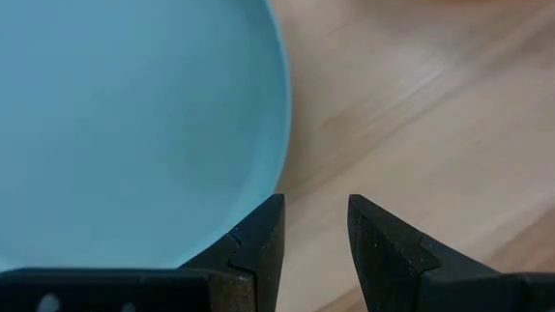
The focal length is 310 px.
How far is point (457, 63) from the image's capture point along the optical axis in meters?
0.14

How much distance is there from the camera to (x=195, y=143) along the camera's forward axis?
5.60 inches

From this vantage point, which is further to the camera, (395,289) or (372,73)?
(372,73)

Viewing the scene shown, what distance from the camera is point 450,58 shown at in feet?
0.44

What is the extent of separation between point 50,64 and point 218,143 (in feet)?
0.26

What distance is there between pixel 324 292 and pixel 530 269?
10.4 centimetres

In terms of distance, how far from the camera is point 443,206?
146mm

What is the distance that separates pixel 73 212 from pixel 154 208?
3.8cm

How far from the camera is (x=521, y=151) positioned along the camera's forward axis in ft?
0.46

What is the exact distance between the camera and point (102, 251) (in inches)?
6.00

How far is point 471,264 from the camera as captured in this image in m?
0.06

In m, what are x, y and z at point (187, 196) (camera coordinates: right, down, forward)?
(-0.042, 0.019, 0.147)

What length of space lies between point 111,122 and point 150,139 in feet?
0.06

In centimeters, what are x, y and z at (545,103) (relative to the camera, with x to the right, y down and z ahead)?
(12.3, -2.4, 13.7)

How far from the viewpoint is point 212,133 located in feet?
0.46

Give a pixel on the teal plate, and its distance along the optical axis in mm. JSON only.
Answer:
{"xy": [116, 103], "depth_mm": 140}

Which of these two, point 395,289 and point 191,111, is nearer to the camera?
point 395,289

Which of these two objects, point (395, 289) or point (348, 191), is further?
point (348, 191)
